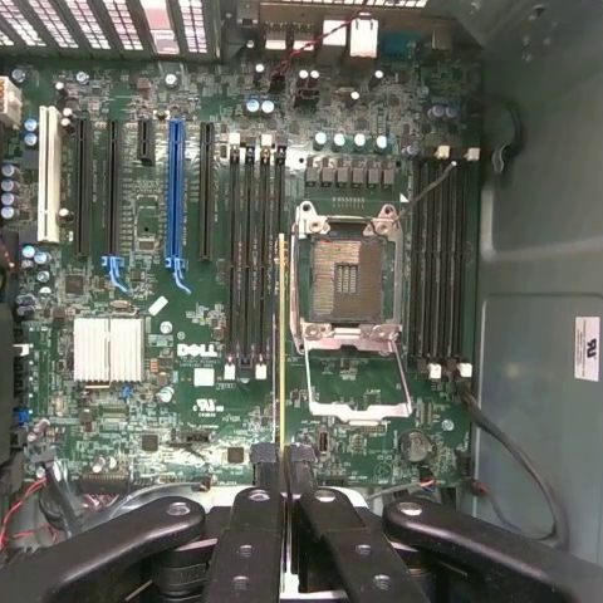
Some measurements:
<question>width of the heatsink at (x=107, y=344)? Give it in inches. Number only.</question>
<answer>1.8</answer>
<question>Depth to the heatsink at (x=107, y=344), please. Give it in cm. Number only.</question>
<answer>32.9</answer>
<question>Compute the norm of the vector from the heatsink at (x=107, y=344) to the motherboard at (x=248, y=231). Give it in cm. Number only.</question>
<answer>12.1</answer>
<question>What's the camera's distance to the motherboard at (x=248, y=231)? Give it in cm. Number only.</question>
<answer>33.4</answer>
